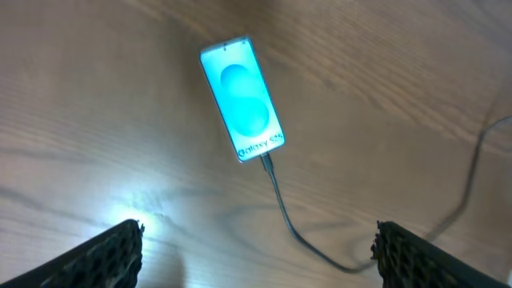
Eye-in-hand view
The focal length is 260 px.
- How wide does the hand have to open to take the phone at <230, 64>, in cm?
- ~6.6 cm
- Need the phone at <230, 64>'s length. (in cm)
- ~14.7 cm
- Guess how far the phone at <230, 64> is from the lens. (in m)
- ~0.321 m
